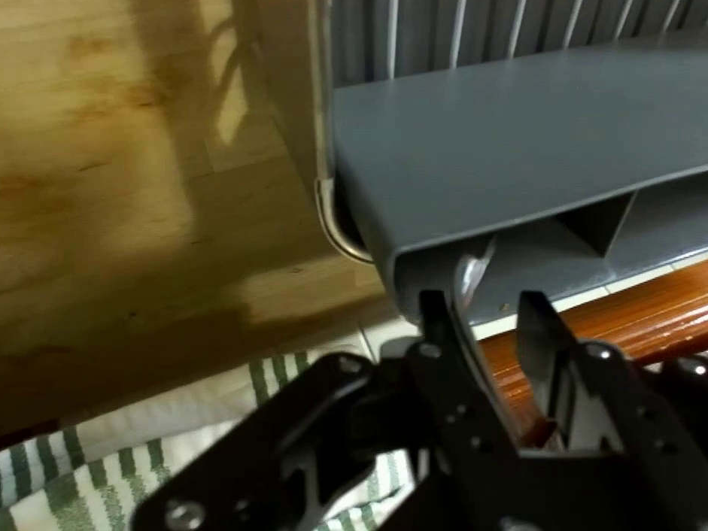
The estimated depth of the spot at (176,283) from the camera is 363 mm.
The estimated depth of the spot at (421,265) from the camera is 193 mm.
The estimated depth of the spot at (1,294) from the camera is 321 mm.
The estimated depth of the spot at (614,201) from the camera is 210 mm.
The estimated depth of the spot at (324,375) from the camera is 116 mm.
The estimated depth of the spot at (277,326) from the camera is 435 mm.
